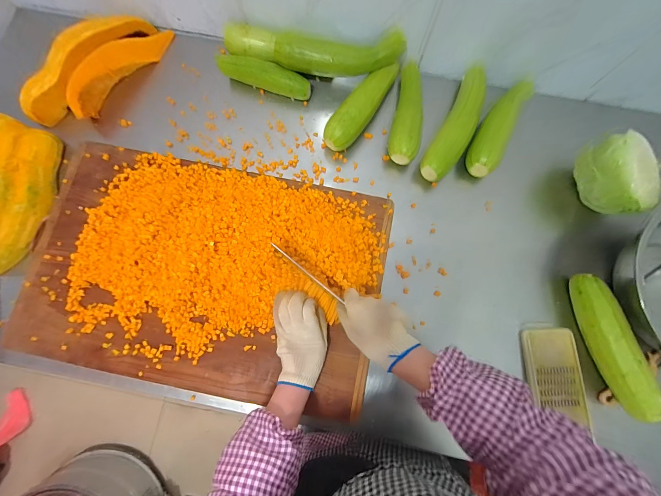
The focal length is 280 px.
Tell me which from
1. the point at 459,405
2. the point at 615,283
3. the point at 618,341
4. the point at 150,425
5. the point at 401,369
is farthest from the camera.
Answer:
the point at 150,425

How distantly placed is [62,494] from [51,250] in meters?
1.076

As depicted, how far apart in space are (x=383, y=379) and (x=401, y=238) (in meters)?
0.289

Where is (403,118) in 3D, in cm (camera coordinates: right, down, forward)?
(14.7, -26.0, 57.1)

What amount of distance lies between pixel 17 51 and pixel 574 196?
56.30 inches

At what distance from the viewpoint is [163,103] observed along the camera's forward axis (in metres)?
0.665

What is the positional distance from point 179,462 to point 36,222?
1216 millimetres

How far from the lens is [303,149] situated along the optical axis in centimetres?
64.5

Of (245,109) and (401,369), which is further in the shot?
(245,109)

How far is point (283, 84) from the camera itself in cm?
63.6

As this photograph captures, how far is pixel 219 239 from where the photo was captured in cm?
54.5

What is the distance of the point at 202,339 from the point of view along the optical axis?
0.534m

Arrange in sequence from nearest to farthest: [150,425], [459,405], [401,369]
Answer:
[459,405]
[401,369]
[150,425]

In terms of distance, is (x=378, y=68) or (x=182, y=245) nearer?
(x=182, y=245)

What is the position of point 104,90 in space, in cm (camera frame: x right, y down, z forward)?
(-52.5, -36.4, 65.7)

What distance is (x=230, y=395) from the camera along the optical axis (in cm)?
53.1

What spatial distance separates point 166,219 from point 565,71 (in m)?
0.914

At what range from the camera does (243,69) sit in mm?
629

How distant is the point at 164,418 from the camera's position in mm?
1300

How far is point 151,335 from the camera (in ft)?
1.779

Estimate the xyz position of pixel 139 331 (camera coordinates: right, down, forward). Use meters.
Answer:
(-0.367, 0.161, 0.545)

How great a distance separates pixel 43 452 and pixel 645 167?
2301 millimetres

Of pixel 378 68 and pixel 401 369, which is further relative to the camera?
pixel 378 68
